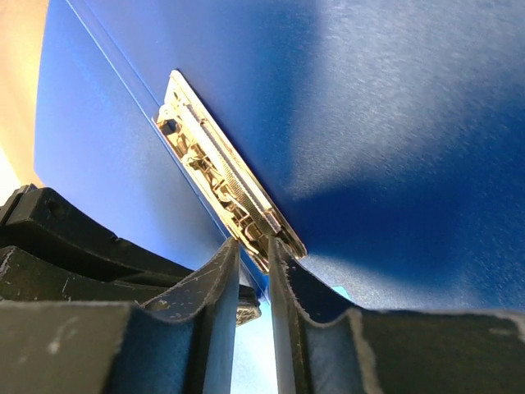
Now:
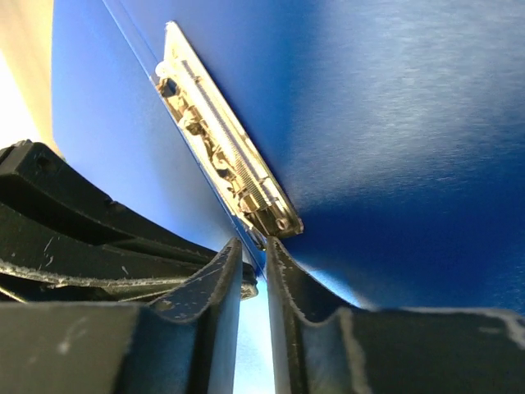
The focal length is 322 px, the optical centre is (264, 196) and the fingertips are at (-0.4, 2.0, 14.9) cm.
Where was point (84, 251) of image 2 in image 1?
[98, 288]
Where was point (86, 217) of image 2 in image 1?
[96, 256]
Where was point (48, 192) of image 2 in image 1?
[60, 235]
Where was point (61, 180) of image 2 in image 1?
[70, 222]
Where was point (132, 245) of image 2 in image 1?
[141, 279]
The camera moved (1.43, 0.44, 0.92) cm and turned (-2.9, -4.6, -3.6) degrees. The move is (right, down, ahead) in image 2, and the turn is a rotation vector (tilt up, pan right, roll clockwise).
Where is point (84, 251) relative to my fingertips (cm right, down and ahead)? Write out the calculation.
Match in image 1: (98, 288)
Lens distortion: small
Without the rotation = (98, 288) rotated by (2.9, 4.6, 3.6) degrees = (127, 258)
Shift in x = 127 - 84 = 43 px
Pixels from centre = 127 - 264 = -137 px
Depth = (focal length · move right - pixels from centre · move ahead) / shift = (322 · 1.43 - (-137) · 0.92) / 43 = (460.46 - (-126.04)) / 43 = 586.5 / 43 = 13.6 cm
Right of the camera ≈ -7.8 cm
Down from the camera ≈ 2.4 cm
Offset = (right, down, depth) - fingertips = (-7.8, 2.4, 13.6) - (-0.4, 2.0, 14.9) = (-7.4, 0.4, -1.3) cm
Between the fingers? no
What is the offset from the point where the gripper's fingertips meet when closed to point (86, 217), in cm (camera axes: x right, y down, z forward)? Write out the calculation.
Match in image 1: (96, 256)
Lens distortion: small
Without the rotation = (96, 256) rotated by (2.9, 4.6, 3.6) degrees = (126, 228)
Shift in x = 126 - 86 = 40 px
Pixels from centre = 126 - 264 = -138 px
Depth = (focal length · move right - pixels from centre · move ahead) / shift = (322 · 1.43 - (-138) · 0.92) / 40 = (460.46 - (-126.96)) / 40 = 587.42 / 40 = 14.7 cm
Right of the camera ≈ -8.3 cm
Down from the camera ≈ 1.0 cm
Offset = (right, down, depth) - fingertips = (-8.3, 1.0, 14.7) - (-0.4, 2.0, 14.9) = (-7.9, -1.0, -0.2) cm
Between the fingers? no
